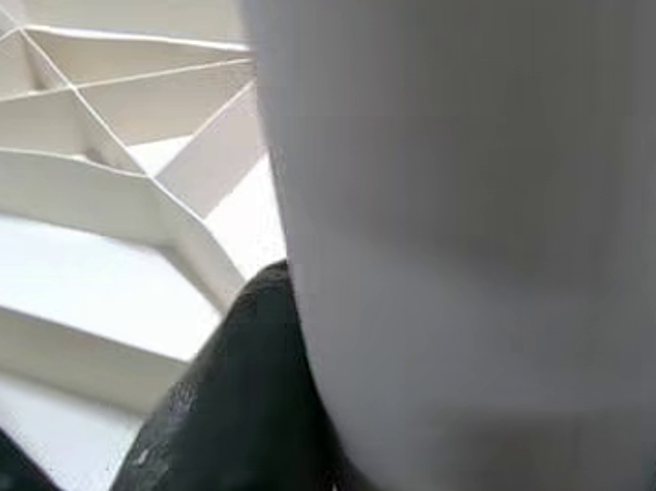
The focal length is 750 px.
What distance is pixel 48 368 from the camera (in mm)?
237

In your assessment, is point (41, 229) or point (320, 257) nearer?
point (320, 257)

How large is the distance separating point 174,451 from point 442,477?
0.02m

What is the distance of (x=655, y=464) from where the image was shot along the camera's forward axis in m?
0.07

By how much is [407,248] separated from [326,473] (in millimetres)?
27

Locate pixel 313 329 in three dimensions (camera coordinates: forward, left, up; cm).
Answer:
(6.2, 0.1, -0.7)

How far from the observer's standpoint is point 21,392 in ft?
0.79

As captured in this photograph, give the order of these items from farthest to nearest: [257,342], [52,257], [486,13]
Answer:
[52,257] → [257,342] → [486,13]

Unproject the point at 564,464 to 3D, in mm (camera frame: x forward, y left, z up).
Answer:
(59, -19, -17)

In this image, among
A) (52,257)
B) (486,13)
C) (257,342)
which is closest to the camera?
(486,13)

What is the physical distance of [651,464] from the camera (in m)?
0.06

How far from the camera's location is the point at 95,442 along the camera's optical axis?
22.3 cm

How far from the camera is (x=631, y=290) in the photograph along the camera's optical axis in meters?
0.05

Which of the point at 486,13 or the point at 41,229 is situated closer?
the point at 486,13

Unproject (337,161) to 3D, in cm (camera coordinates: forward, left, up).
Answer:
(5.2, -0.1, 0.6)

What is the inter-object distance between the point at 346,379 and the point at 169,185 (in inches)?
9.34

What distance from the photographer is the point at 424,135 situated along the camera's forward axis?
4.9 cm

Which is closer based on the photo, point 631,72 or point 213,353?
point 631,72

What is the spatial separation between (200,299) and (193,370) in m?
0.20

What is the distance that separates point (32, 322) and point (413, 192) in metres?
0.20

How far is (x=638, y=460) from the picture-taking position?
0.06 meters

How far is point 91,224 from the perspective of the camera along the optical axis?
0.996ft

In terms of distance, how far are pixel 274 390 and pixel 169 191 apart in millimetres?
227
